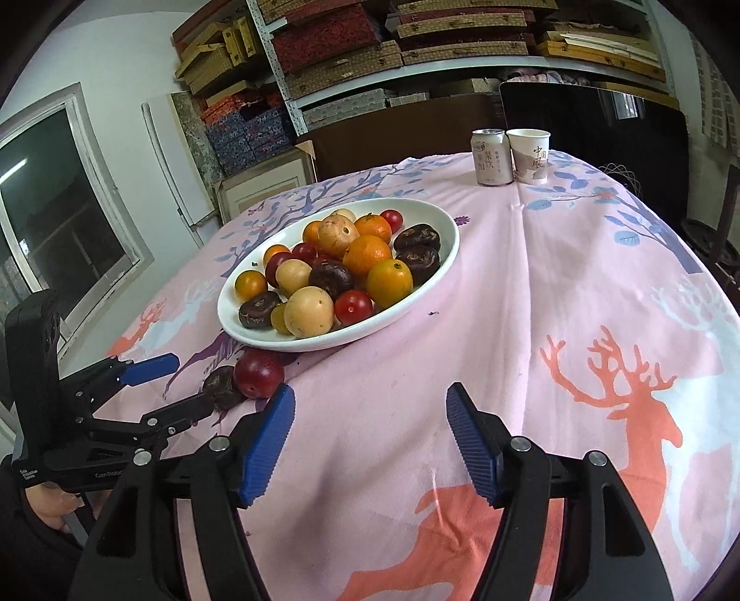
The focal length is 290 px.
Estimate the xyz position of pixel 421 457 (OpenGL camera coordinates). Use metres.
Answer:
(0.027, -0.077, -0.140)

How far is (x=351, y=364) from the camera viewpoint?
0.682 feet

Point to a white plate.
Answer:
(444, 259)

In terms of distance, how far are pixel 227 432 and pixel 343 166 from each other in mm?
1261

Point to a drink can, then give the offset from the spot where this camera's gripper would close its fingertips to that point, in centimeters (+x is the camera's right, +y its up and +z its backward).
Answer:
(491,157), offset (18.4, 28.0, -23.5)

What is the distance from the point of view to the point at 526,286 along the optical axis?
0.211 m

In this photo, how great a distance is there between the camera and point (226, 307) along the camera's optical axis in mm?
268

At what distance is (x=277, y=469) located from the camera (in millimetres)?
158

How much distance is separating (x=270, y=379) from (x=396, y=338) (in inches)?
3.87

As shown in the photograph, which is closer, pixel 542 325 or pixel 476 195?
pixel 542 325

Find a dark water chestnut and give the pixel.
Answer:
(222,384)

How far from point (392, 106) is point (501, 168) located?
949 mm

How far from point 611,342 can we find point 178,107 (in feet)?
6.376

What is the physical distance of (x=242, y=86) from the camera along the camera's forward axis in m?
1.093

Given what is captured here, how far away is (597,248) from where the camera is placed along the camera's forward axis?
203mm

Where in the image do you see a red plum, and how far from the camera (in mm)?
[257,372], 190 mm

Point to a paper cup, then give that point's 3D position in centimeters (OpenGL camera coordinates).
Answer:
(531,156), at (24.2, 24.2, -33.4)

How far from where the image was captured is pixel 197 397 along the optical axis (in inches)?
6.16

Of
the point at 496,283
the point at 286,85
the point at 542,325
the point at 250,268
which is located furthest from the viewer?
the point at 286,85

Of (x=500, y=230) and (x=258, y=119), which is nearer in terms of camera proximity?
(x=500, y=230)

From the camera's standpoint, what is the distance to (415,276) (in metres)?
0.235

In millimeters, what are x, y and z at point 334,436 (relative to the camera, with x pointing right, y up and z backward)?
(-24, -77, -168)
